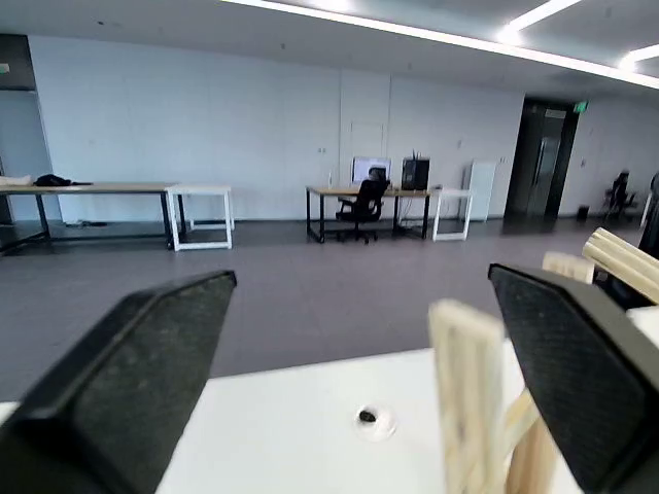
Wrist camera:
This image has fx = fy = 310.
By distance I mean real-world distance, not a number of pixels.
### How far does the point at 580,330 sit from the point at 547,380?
1.7 cm.

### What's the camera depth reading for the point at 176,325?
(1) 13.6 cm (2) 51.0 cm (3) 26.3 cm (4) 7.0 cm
(4) 7.0 cm

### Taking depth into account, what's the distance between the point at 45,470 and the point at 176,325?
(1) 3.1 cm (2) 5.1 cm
(1) 3.1 cm

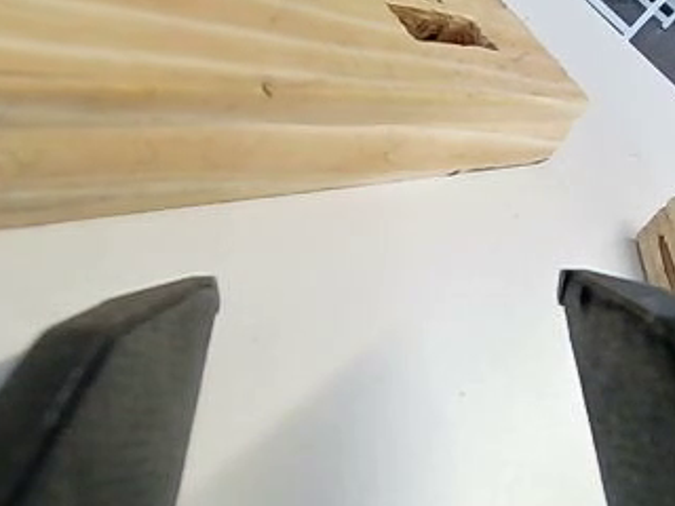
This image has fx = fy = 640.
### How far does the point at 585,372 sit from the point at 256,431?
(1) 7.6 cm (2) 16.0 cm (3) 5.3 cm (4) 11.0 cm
(3) 5.3 cm

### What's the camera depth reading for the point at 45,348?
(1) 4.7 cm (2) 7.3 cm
(2) 7.3 cm

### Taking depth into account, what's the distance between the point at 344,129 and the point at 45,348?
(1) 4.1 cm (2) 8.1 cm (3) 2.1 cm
(2) 8.1 cm

